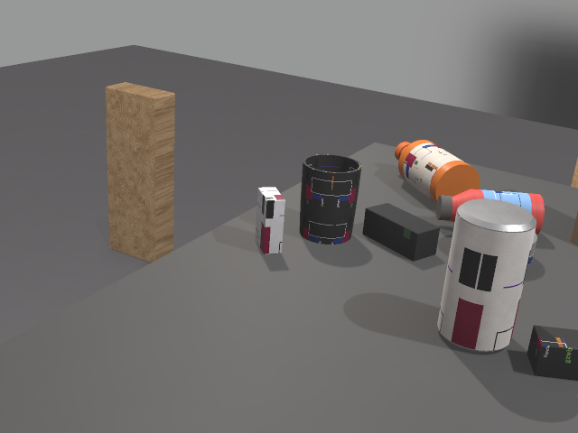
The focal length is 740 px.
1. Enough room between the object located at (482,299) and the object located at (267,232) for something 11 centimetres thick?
yep
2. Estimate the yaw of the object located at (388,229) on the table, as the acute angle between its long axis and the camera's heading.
about 39°
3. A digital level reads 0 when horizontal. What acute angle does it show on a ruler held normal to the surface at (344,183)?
about 1°
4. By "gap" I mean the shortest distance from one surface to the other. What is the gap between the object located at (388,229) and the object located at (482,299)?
about 12 centimetres
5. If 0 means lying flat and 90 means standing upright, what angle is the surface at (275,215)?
about 90°
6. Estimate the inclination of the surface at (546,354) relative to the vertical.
about 0°
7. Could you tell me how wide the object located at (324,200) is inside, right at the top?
about 6 centimetres
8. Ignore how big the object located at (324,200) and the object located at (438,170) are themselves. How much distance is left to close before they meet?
about 13 centimetres
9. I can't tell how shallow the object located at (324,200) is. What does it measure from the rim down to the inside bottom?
about 8 centimetres
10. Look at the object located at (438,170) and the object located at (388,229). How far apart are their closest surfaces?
about 9 centimetres
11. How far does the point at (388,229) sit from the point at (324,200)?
about 8 centimetres
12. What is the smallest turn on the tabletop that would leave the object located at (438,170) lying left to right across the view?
about 71°
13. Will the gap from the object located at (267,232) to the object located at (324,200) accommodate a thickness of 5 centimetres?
nope
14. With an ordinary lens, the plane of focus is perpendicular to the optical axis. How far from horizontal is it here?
about 67°
